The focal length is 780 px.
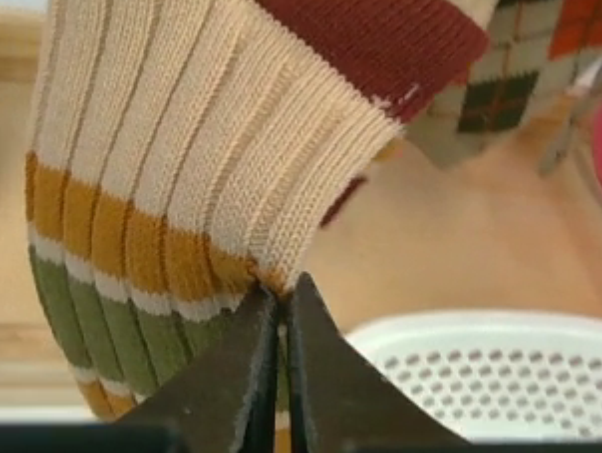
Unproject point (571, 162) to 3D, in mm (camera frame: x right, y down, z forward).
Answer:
(213, -51, 617)

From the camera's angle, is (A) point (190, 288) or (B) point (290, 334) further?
(A) point (190, 288)

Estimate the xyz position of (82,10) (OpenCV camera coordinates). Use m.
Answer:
(-0.041, -0.040, 0.143)

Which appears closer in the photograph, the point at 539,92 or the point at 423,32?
the point at 423,32

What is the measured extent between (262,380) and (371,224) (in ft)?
1.36

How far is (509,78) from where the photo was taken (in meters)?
0.38

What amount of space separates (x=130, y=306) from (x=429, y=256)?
36.6cm

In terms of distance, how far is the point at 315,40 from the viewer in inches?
5.39

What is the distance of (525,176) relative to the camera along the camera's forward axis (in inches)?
23.15

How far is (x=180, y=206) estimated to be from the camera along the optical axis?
14.3cm

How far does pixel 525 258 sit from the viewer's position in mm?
533

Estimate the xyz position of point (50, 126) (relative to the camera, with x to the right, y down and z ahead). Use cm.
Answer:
(-5.0, -2.0, 15.6)

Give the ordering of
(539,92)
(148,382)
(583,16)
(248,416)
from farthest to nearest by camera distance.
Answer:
(539,92) → (583,16) → (148,382) → (248,416)

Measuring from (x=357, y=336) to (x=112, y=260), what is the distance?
0.672ft

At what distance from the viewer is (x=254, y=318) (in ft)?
0.40

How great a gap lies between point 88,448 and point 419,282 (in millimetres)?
464

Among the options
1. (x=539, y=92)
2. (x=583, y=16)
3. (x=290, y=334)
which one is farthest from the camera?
(x=539, y=92)

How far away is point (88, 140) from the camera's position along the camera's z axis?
0.497 feet

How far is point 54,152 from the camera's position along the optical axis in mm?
157

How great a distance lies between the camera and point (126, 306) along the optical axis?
0.16 metres

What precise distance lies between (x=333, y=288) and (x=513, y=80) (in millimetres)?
162

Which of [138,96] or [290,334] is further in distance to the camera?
[138,96]

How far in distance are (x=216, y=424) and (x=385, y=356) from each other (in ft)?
0.94
